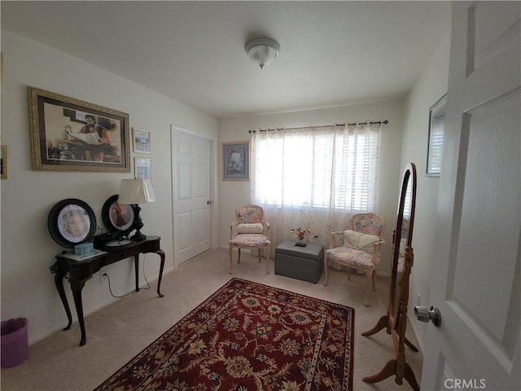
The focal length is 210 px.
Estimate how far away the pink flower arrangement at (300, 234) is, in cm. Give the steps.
Opposite edges: (290, 231), (311, 231)
Actual span ≈ 30.5 cm
Apparent span = 311 - 290 = 21 px
Depth = focal length × actual span / apparent span = 210 × 30.5 / 21 = 305.0 cm
